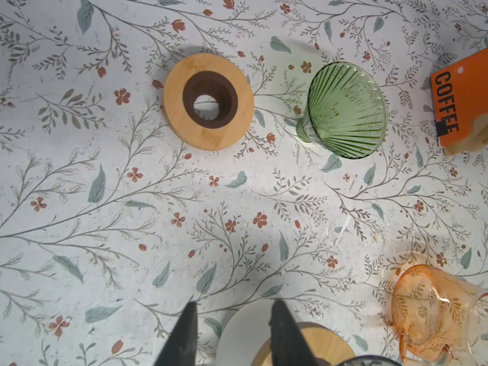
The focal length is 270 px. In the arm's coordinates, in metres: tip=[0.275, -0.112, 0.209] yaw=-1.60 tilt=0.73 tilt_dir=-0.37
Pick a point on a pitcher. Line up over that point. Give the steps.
Pitcher: pixel (455, 321)
Where the gripper would land: (175, 256)
Error right in the image ≈ 0.291 m
Error up in the image ≈ -0.068 m
Image right, in the arm's axes = (cos(yaw), sin(yaw)) = (cos(-1.60), sin(-1.60)) = (-0.029, -1.000)
Image up, in the arm's axes = (-sin(yaw), cos(yaw)) = (1.000, -0.029)
Move = error right × image right + error up × image up = 0.291 × (-0.029, -1.000) + (-0.068) × (1.000, -0.029) = (-0.076, -0.289) m
Goal = tip + move = (0.275, -0.112) + (-0.076, -0.289) = (0.199, -0.401) m
Distance to move = √((-0.076)² + (-0.289)²) = 0.299 m
Lined up before moving (within 0.02 m)? 0.299 ≥ 0.02, so no
